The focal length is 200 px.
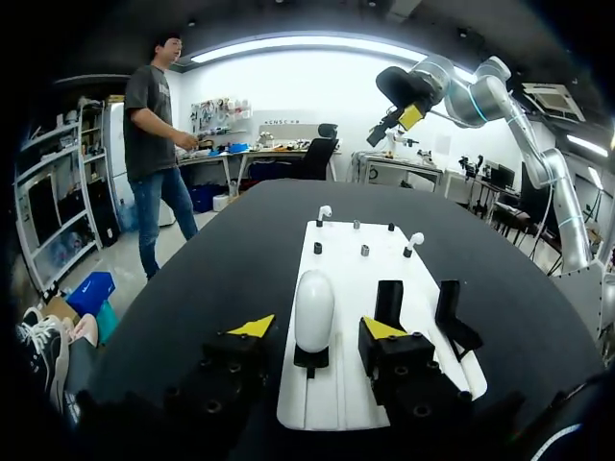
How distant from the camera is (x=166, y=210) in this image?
193.7 centimetres

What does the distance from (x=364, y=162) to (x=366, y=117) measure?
998 mm

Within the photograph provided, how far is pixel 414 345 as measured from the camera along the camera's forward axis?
2.78 inches

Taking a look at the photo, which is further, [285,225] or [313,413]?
[285,225]

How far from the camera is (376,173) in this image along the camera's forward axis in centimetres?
263.1

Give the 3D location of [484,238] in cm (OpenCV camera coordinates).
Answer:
(37.1, -0.7, 35.3)

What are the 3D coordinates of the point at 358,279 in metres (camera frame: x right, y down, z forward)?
(0.040, 0.040, 0.214)

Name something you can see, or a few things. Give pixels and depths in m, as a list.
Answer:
- case (314, 307): 0.108 m

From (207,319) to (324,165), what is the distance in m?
2.09

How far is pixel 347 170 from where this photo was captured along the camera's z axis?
2.90m

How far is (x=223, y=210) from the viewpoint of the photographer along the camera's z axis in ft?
1.32

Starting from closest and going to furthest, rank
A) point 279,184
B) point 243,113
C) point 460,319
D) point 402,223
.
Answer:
point 460,319 → point 402,223 → point 279,184 → point 243,113

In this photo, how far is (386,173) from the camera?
2.89 m

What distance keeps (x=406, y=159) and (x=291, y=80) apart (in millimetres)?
2050

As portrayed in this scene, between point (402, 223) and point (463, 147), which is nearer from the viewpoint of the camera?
point (402, 223)

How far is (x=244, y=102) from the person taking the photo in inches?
94.62

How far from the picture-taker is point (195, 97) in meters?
2.30

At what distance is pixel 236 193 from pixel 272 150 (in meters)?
0.74
